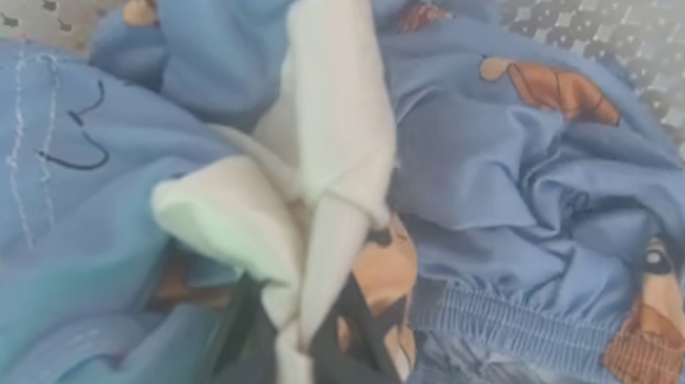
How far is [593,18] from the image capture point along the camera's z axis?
0.224 m

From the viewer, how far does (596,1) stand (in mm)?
219

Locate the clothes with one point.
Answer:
[520,140]

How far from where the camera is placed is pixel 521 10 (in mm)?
227

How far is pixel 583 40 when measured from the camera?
0.759 feet
